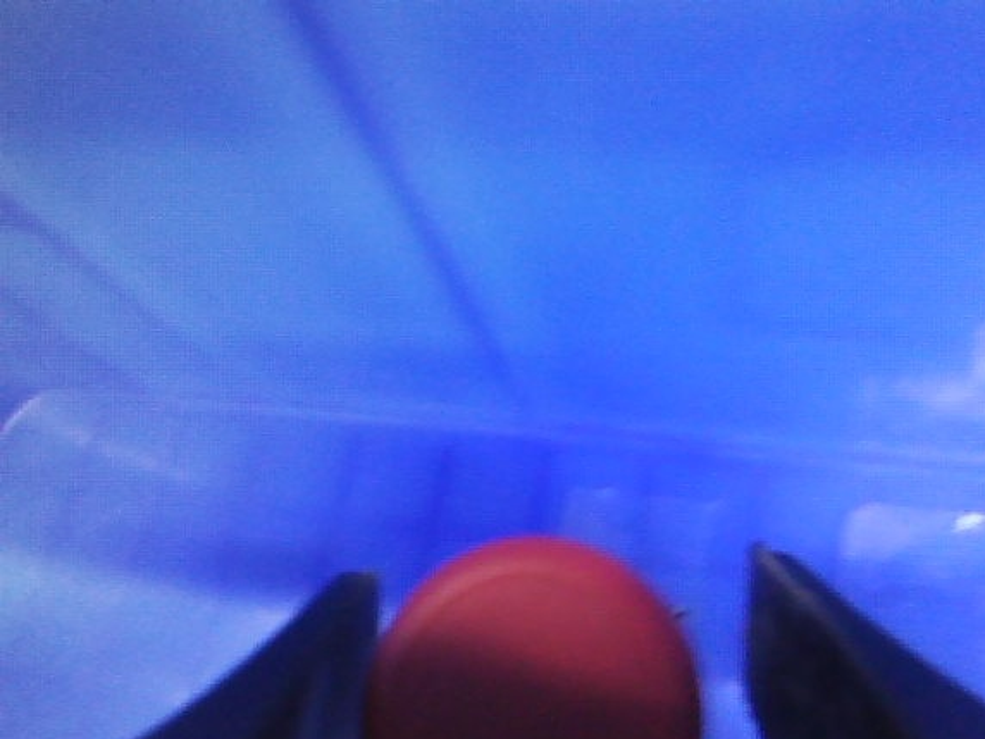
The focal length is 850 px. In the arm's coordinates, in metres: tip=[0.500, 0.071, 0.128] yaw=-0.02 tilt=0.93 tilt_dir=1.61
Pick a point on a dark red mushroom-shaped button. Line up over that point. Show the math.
Dark red mushroom-shaped button: pixel (534, 696)
Spot straight below the gripper: (567, 626)
Gap right in the picture ≈ -0.003 m
Gap up in the picture ≈ -0.013 m
Picture right, in the arm's axes = (cos(yaw), sin(yaw)) = (cos(-0.02), sin(-0.02)) = (1.000, -0.020)
Picture up, in the arm's axes = (-sin(yaw), cos(yaw)) = (0.020, 1.000)
Move = gap right × picture right + gap up × picture up = -0.003 × (1.000, -0.020) + (-0.013) × (0.020, 1.000) = (-0.003, -0.013) m
New position = tip + move = (0.500, 0.071) + (-0.003, -0.013) = (0.497, 0.058) m
Distance to move = √((-0.003)² + (-0.013)²) = 0.013 m
Already lined up (within 0.02 m)? 0.013 < 0.02, so yes
